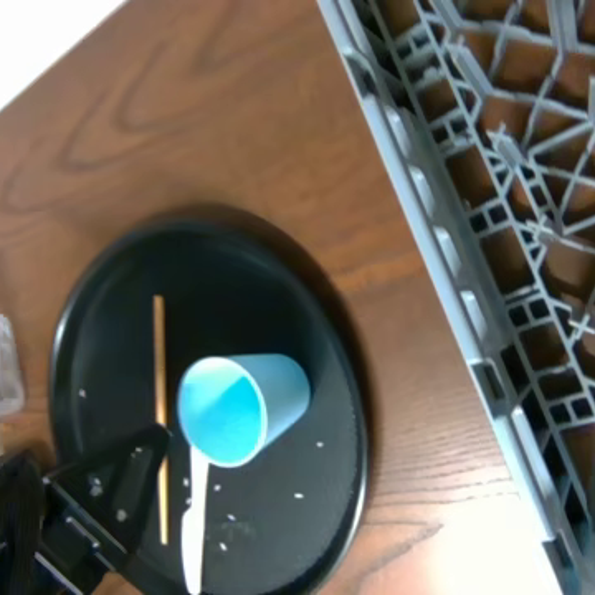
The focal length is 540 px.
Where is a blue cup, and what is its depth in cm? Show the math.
Pixel: (227, 385)
Endpoints: (187, 440), (288, 357)
Span in the image = √((288 - 187)² + (440 - 357)²) = 131 px
Real span ≈ 9.5 cm
Depth = focal length × real span / span in the image = 540 × 9.5 / 131 = 39.2 cm
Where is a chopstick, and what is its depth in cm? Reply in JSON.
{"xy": [157, 298], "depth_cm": 50.8}
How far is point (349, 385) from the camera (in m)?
0.40
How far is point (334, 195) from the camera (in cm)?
42.4
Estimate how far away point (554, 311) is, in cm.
33.6
